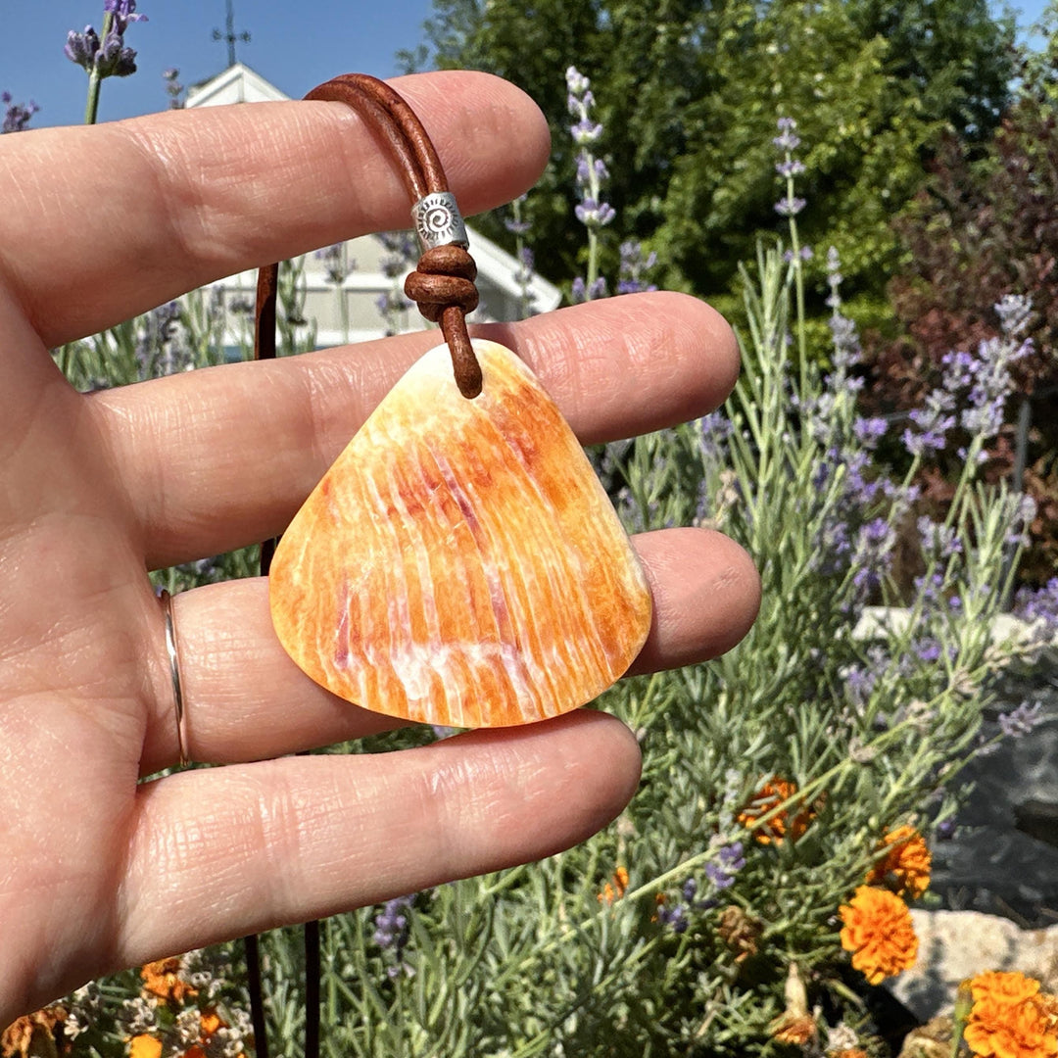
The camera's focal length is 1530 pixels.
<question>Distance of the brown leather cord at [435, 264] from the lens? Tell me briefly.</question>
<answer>Approximately 185 millimetres.</answer>
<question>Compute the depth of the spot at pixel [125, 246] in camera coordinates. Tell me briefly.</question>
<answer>Close to 198 millimetres.</answer>
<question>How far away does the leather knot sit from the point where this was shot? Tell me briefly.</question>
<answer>It's roughly 185 millimetres from the lens.</answer>
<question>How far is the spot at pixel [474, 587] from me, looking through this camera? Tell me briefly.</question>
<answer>Around 186 millimetres.</answer>
